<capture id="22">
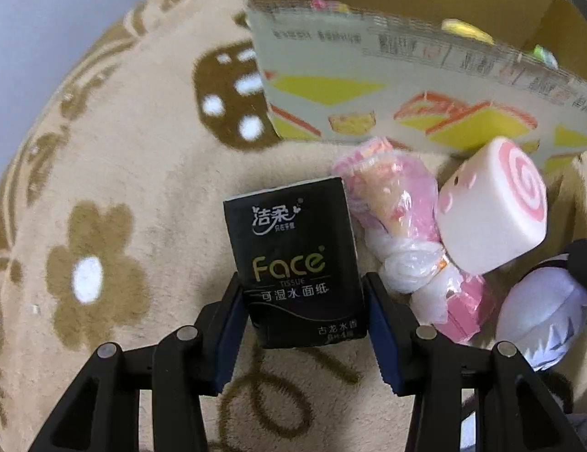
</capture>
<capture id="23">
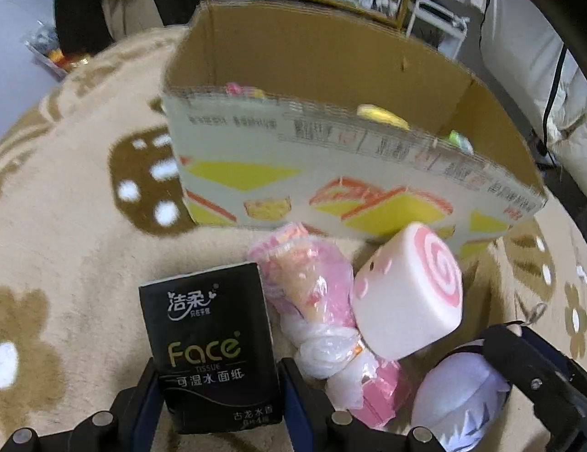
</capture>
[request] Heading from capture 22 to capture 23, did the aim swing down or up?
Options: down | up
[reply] up
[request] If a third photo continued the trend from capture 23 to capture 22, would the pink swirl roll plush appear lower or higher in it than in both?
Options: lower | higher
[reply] higher
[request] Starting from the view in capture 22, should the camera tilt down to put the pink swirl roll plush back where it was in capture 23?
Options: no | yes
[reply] no
